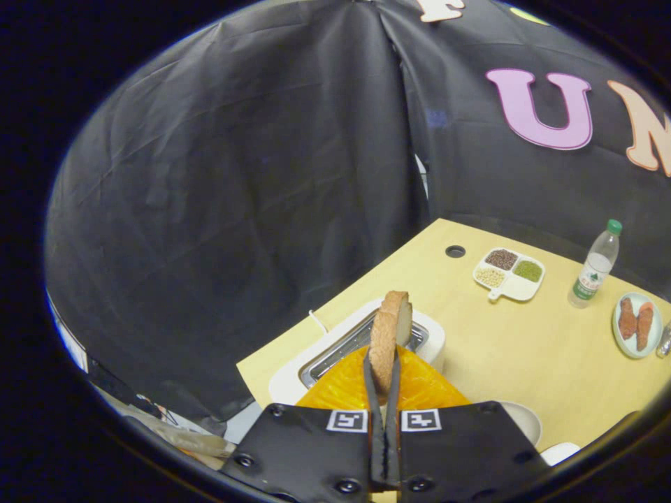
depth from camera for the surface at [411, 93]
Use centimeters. 55.8 cm
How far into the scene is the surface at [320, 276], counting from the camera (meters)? 0.779 m
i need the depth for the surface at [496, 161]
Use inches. 19.8 in
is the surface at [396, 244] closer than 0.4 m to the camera no
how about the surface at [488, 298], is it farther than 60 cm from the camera no
